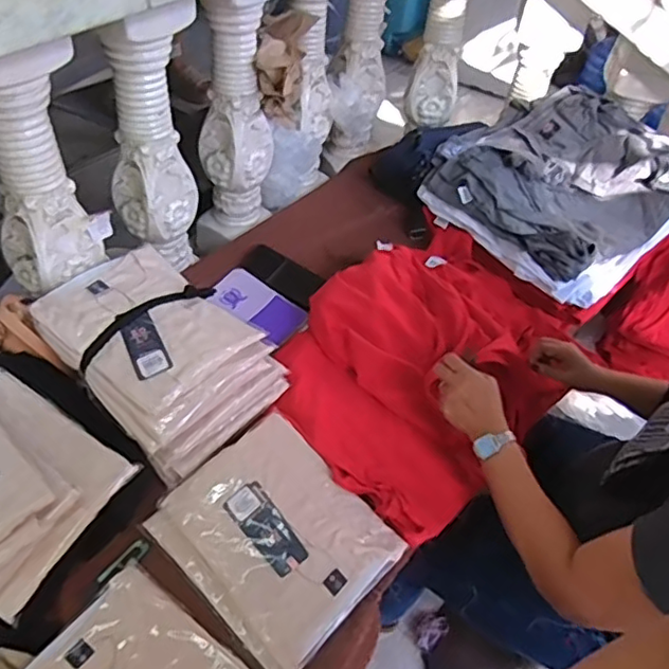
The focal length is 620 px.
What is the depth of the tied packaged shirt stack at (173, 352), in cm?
91.2
